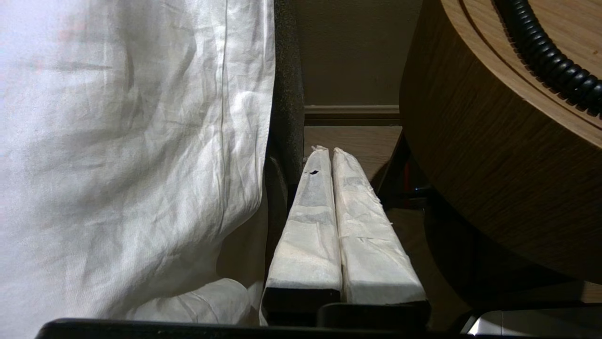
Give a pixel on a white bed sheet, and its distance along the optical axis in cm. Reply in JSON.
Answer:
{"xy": [127, 156], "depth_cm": 15.4}

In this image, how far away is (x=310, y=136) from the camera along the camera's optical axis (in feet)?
2.854

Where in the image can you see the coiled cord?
(550, 60)

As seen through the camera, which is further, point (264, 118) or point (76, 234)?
point (264, 118)

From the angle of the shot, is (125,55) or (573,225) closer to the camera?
(125,55)

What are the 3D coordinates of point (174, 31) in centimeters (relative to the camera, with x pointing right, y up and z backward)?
(-8.3, 9.3, -19.8)

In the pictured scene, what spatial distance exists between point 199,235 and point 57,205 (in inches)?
2.71

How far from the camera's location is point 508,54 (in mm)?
205

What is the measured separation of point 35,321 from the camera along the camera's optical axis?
0.118 meters

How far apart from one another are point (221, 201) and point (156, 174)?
0.043 metres

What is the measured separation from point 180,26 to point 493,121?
0.736 ft

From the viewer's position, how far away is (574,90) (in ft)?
0.601

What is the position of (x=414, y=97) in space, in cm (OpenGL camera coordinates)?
(11.6, 8.1, -32.2)

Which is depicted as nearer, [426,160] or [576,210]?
[576,210]

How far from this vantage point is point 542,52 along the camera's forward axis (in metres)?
0.193

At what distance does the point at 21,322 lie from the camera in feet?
0.384

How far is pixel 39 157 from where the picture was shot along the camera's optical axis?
0.413 feet

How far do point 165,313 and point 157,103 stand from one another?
11.7 cm

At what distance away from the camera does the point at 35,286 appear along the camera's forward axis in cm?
11.9
